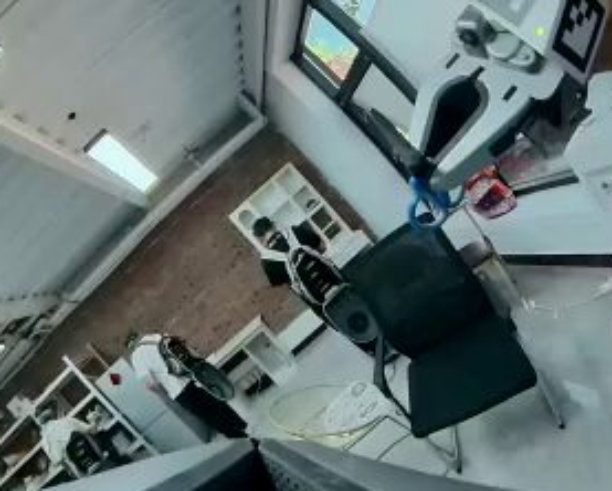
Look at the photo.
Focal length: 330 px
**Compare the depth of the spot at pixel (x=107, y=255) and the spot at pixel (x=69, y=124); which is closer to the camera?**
the spot at pixel (x=69, y=124)

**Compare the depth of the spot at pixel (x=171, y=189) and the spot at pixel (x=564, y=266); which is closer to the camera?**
the spot at pixel (x=564, y=266)

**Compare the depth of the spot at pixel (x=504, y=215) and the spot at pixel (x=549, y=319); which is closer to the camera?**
the spot at pixel (x=549, y=319)

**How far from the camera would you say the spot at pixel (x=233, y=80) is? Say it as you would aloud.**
five hundred twenty-nine centimetres

